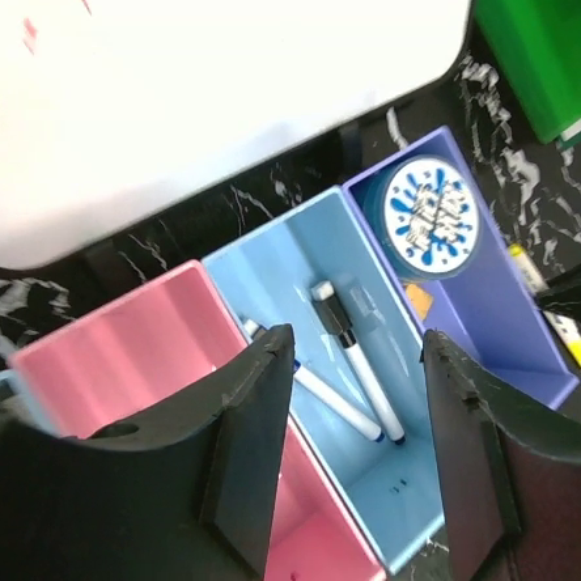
How big is the sideways gap from the hand to the light blue bin at (266, 272), and which way?
[A] right: 5.5 centimetres [B] left: 5.5 centimetres

B

How big is the sideways gap from the hand to the slim white pen at (330, 309), and which way?

Left: 1.9 centimetres.

How big is the sideways gap from the hand to the yellow-ended pen at (565, 329), and which way?
[A] right: 15.5 centimetres [B] left: 15.5 centimetres

A

How big is the sideways gap from the hand to the purple bin at (484, 309), and which way?
[A] left: 7.7 centimetres [B] right: 7.7 centimetres

B

From the fingertips, how far forward (along the gripper axis) is the slim white pen at (330, 309)?
[A] 6.5 centimetres [B] 9.3 centimetres [C] 18.9 centimetres [D] 13.2 centimetres

B

